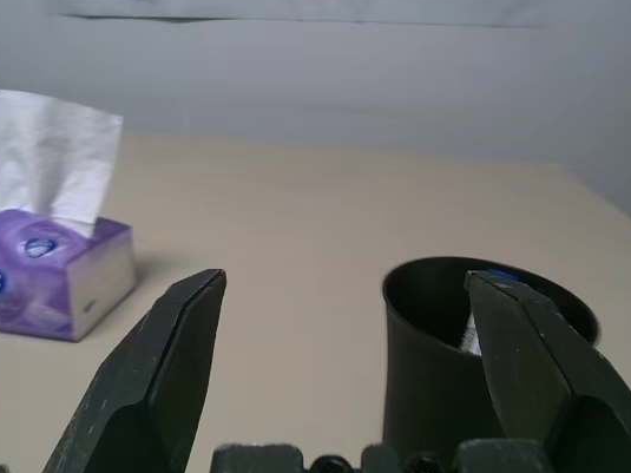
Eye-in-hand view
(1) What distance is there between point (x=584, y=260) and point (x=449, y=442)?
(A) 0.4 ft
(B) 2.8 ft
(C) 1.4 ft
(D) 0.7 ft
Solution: (C) 1.4 ft
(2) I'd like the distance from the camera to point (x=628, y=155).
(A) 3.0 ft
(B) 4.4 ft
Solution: (B) 4.4 ft
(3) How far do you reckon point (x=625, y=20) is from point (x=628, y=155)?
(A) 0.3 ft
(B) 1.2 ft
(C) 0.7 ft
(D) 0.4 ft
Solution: (B) 1.2 ft
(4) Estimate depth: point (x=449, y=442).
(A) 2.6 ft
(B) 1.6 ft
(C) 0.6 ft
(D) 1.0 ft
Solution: (C) 0.6 ft
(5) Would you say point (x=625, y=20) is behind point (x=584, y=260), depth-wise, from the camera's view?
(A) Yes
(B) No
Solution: (A) Yes
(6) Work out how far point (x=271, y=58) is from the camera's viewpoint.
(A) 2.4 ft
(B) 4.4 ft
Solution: (B) 4.4 ft
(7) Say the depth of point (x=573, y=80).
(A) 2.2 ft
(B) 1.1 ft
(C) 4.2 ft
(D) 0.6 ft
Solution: (C) 4.2 ft
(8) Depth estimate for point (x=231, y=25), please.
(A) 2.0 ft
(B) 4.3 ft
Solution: (B) 4.3 ft
